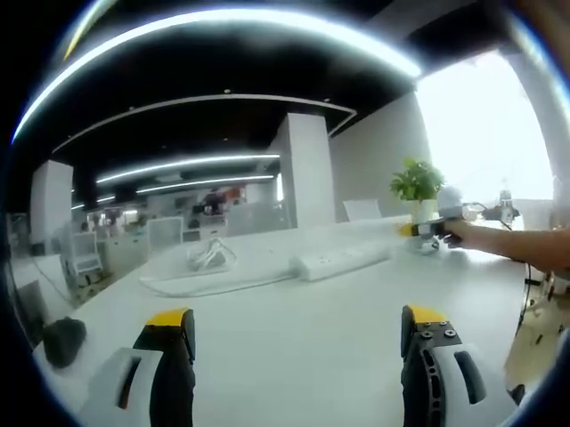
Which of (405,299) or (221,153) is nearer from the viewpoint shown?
(405,299)

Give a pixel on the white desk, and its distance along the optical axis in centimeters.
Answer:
(294, 356), 13.6 centimeters

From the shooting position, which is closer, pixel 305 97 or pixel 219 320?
pixel 219 320

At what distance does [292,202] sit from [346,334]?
3.124 meters

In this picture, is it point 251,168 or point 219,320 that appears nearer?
point 219,320

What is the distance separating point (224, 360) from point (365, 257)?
292 mm

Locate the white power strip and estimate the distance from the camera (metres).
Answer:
[343, 261], 0.322 metres

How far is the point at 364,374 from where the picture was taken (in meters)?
0.102

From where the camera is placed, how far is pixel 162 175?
3.651m

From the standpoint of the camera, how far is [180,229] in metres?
1.665

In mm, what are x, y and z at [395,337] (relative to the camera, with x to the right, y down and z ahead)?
(99, 110, 136)

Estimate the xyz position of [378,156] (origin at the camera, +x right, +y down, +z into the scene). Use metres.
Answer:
(1.162, -0.899, 2.273)

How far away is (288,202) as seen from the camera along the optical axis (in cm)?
342.5

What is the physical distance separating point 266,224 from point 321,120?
279.6 centimetres

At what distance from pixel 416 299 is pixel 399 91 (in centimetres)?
241.5

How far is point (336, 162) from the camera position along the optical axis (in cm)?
323.3

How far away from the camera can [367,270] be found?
31.9 cm

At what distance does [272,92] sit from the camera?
7.720 feet

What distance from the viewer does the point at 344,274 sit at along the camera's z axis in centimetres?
31.5
